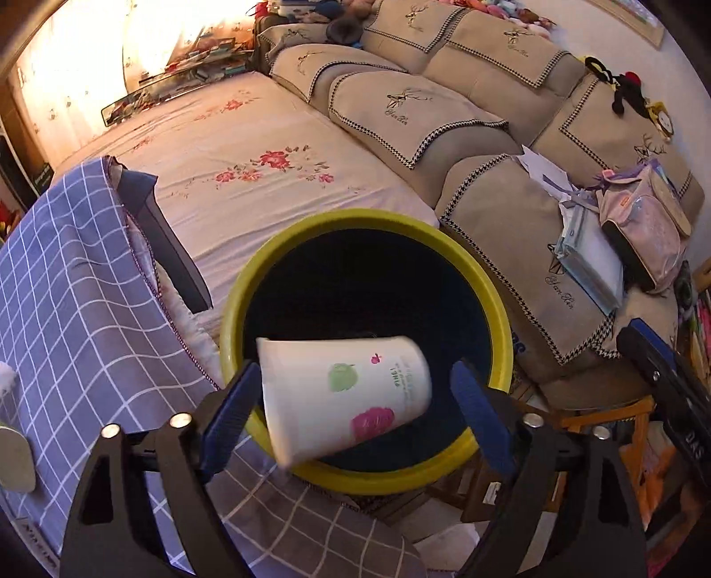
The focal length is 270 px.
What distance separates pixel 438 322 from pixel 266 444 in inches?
7.97

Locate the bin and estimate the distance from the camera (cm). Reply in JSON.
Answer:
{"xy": [497, 329], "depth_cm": 21.1}

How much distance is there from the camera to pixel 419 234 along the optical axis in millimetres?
245

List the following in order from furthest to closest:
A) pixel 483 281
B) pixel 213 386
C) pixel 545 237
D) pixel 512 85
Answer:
pixel 512 85 > pixel 545 237 > pixel 483 281 > pixel 213 386

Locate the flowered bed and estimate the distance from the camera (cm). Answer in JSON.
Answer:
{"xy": [249, 147], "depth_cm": 99.5}

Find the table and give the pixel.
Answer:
(67, 266)

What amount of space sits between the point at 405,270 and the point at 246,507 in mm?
241

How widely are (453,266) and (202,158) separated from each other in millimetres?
1159

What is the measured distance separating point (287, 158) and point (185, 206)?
0.436 m

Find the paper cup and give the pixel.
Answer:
[344,397]

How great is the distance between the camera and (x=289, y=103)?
122.2 cm

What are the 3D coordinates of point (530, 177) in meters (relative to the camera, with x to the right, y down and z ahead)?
(0.534, -0.348, 0.645)

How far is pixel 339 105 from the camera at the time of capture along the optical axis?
98.7cm

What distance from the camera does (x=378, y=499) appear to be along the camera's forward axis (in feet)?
1.972

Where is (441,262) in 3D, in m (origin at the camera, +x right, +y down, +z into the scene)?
(0.083, -0.028, 0.249)

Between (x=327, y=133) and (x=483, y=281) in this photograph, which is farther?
(x=327, y=133)

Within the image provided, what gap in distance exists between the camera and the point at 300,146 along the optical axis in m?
1.023

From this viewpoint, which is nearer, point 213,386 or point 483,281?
point 213,386

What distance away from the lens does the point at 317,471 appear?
144mm

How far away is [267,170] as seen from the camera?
928mm

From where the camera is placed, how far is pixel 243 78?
1.418m
